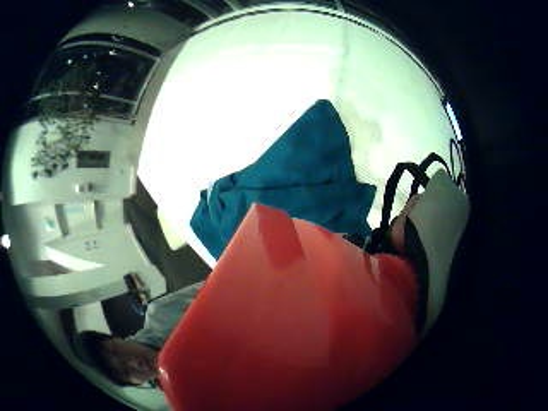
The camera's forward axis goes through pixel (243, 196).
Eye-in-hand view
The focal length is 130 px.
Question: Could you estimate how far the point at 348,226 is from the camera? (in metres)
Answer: Approx. 0.181 m.

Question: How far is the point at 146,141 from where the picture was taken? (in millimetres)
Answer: Approx. 552 mm.

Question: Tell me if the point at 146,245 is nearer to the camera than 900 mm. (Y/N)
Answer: N.

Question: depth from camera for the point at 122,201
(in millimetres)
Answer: Approx. 2547 mm.

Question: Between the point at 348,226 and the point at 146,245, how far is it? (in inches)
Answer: Approx. 118.4 in.

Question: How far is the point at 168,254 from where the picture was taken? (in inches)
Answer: Approx. 67.0 in.

